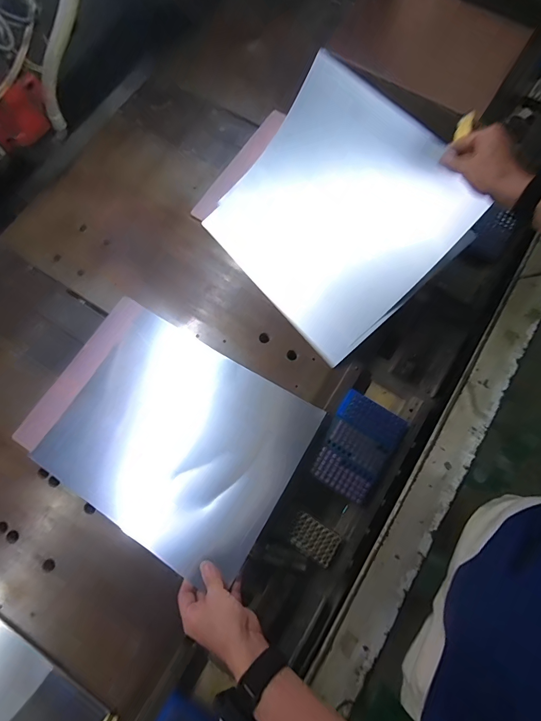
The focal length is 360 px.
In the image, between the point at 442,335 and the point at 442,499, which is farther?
the point at 442,335

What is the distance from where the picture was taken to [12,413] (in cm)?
64.9

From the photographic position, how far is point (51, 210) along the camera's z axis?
2.469 feet

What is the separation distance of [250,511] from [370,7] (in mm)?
1303

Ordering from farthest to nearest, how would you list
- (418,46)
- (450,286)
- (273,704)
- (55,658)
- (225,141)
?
(418,46)
(225,141)
(450,286)
(55,658)
(273,704)

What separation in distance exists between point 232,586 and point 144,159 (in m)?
0.83

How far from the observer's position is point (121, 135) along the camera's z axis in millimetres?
783

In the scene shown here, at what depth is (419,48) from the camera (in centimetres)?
103.1

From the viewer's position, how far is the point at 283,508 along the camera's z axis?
62.5 cm

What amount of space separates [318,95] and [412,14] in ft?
2.02

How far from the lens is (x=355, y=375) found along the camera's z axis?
654 mm

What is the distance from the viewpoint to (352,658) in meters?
0.51

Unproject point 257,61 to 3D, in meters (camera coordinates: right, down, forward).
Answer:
(-0.032, -0.718, 0.865)

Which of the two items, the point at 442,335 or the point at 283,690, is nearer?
the point at 283,690

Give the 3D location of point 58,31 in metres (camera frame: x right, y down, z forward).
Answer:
(-0.314, -0.489, 0.533)

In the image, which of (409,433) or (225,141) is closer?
(409,433)

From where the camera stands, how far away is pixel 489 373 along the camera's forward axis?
611mm

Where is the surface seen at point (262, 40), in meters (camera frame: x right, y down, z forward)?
(-0.019, -0.775, 0.873)

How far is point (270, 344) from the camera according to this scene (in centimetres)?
68.5

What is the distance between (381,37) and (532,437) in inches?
56.53

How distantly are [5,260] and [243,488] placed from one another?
0.67m

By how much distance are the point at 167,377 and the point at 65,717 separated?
0.53 meters

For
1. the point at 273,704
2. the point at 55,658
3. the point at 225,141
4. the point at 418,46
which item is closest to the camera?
the point at 273,704
